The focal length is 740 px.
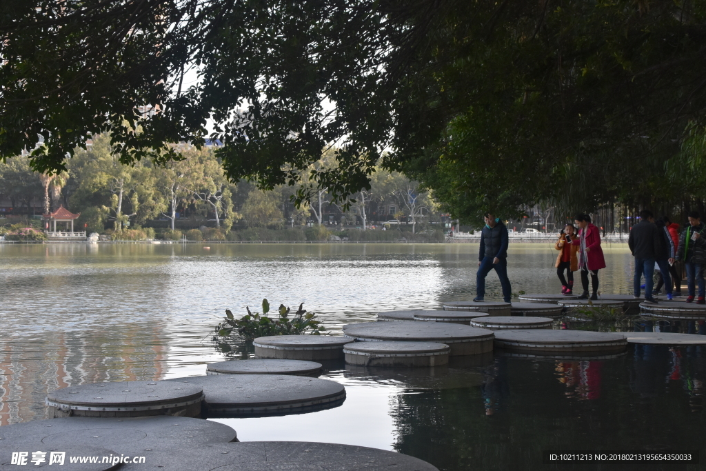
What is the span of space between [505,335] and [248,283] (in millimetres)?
14017

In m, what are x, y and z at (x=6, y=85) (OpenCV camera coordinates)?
(-3.66, -1.59, 7.87)

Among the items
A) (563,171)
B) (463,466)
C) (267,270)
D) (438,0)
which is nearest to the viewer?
(463,466)

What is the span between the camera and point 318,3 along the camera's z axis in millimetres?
9109

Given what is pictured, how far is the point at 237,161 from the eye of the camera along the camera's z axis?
9984 mm

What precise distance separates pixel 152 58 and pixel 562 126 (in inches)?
196

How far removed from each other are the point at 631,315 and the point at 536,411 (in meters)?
7.68

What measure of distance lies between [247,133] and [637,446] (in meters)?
6.98

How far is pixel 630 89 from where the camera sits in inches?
317

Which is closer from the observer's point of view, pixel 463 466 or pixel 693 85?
pixel 463 466

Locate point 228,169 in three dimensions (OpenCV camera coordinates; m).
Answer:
(-1.71, -0.91, 10.22)

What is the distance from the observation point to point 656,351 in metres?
8.53

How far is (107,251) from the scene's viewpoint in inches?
2137

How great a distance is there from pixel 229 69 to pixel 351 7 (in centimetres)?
177

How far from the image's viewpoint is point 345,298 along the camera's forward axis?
656 inches

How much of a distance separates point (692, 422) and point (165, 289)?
52.2ft

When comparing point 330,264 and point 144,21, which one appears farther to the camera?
point 330,264

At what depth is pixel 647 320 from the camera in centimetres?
1191

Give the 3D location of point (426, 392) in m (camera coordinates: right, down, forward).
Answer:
(0.64, 1.36, 6.47)

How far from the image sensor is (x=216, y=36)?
9.48 meters

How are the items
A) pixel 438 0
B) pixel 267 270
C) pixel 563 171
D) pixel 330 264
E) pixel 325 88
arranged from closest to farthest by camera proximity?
pixel 438 0 → pixel 325 88 → pixel 563 171 → pixel 267 270 → pixel 330 264

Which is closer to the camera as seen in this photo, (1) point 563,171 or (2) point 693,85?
(2) point 693,85

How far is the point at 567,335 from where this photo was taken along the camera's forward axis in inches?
349
